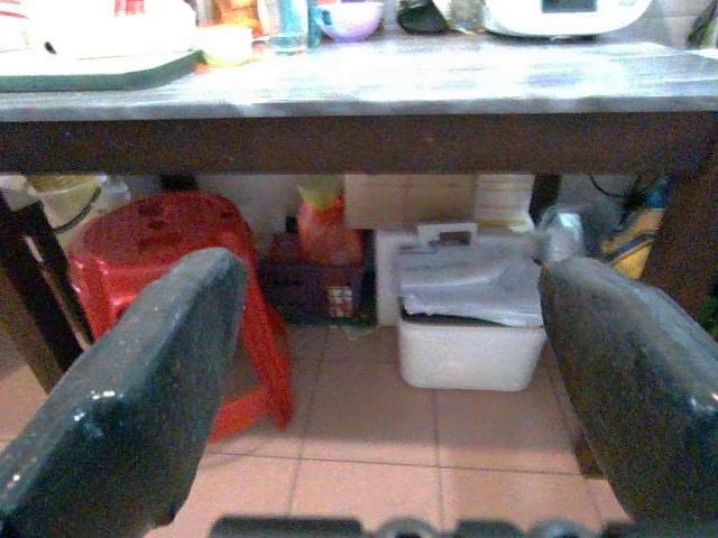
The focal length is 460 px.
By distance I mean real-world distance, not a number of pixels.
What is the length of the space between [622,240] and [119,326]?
3.235 feet

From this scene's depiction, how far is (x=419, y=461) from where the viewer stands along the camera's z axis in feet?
2.932

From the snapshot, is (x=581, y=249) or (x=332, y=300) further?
(x=332, y=300)

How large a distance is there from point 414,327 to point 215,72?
57.9 cm

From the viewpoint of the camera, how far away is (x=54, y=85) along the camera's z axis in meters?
0.551

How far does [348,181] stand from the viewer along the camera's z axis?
3.352 feet

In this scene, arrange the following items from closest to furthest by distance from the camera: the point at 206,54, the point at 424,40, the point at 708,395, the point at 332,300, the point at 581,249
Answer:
the point at 708,395 < the point at 206,54 < the point at 424,40 < the point at 581,249 < the point at 332,300

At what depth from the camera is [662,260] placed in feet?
1.980

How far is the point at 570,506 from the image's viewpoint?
80.6cm

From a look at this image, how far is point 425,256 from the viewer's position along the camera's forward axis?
39.87 inches

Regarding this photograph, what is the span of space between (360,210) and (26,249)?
0.641m

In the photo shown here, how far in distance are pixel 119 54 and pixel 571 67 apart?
610 mm

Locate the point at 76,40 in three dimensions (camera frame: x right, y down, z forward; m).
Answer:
(-0.385, -0.306, 0.623)

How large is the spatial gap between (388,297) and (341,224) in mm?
224

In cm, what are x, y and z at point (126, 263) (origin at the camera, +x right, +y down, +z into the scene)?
(-35.9, 0.0, 70.5)

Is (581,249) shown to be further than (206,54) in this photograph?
Yes

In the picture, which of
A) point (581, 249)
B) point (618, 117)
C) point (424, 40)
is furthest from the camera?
point (581, 249)

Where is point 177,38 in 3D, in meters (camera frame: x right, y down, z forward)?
(-0.263, -0.329, 0.663)

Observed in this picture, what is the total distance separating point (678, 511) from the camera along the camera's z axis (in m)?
0.063

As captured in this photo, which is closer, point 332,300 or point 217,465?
point 217,465

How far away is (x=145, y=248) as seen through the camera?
29.32 inches

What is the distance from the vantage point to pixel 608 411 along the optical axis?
0.076m

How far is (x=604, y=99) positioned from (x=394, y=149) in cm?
21.1
